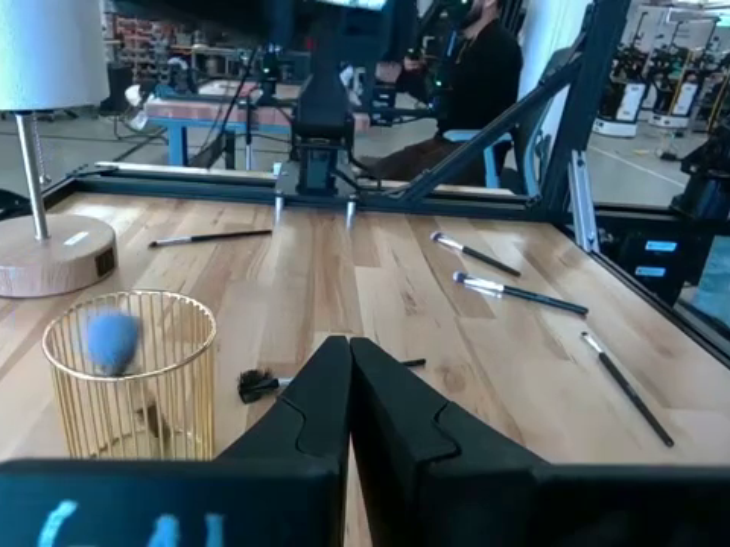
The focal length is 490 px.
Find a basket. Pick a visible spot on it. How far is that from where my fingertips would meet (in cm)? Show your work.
Where the fingertips would meet: at (356, 365), depth ≈ 11.0 cm
Basket: at (136, 415), depth ≈ 21.9 cm
Ahead = object depth - fingertip depth = 21.9 - 11.0 = 10.9 cm
Right of the fingertips ≈ -8.8 cm
Down from the fingertips ≈ 4.2 cm
Total distance = √(ahead² + right² + down²) = √(10.9² + (-8.8)² + 4.2²) = 14.6 cm
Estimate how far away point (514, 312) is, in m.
0.482
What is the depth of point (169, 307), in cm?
28.3
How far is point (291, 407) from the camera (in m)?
0.071
